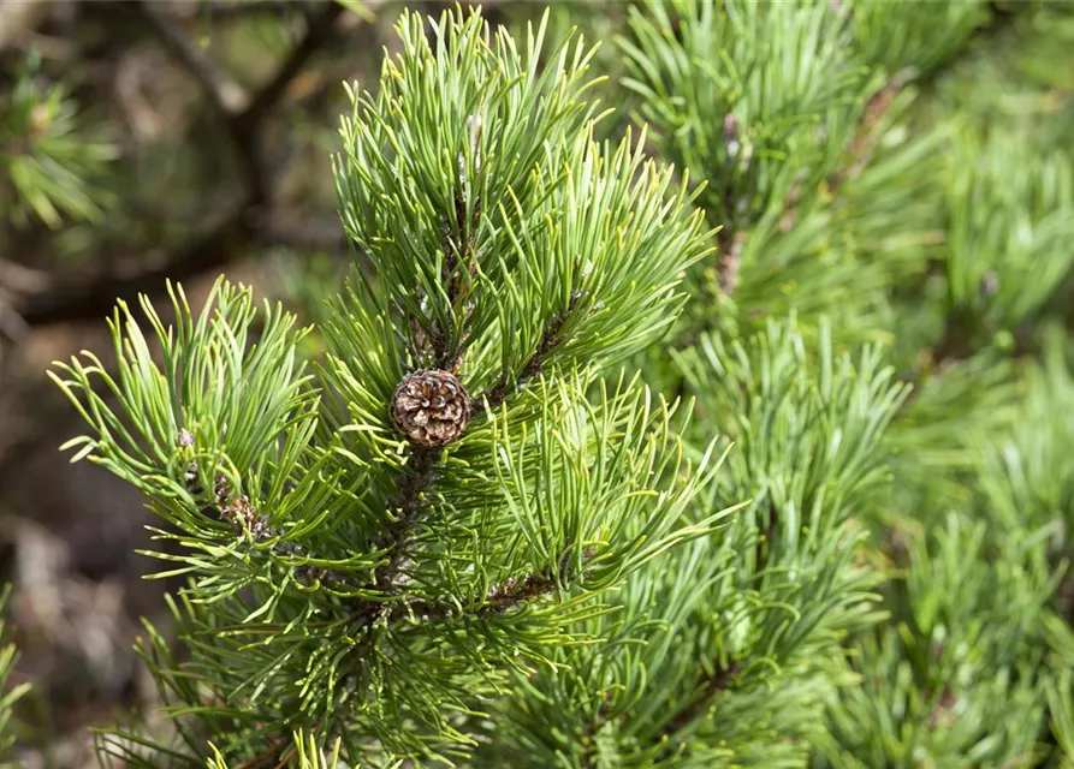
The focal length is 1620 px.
narrower than 2 centimeters, the pine branch near 259,525?
A. Yes B. No
=> A.
What's the range from the camera to the brown branch near 490,603?
A. 31 centimeters B. 11 centimeters C. 19 centimeters D. 53 centimeters
=> D.
